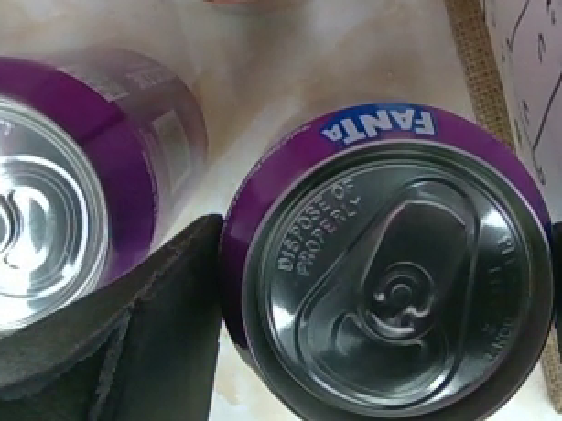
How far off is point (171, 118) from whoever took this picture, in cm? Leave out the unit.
20.2
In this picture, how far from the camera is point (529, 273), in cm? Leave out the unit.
12.3
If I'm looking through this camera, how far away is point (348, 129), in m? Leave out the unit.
0.126
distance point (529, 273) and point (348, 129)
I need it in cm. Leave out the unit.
4.1
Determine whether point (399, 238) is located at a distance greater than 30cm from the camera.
no
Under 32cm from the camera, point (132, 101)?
yes
